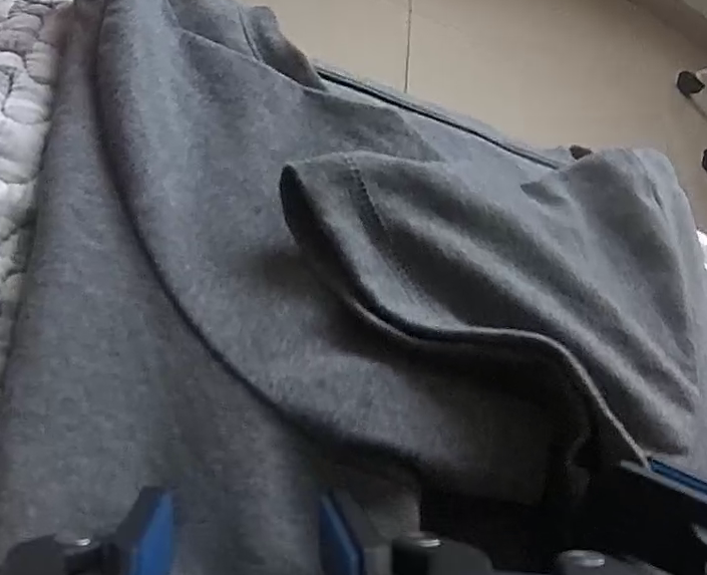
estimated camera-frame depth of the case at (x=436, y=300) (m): not in the image
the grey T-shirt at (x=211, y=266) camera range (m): 0.206
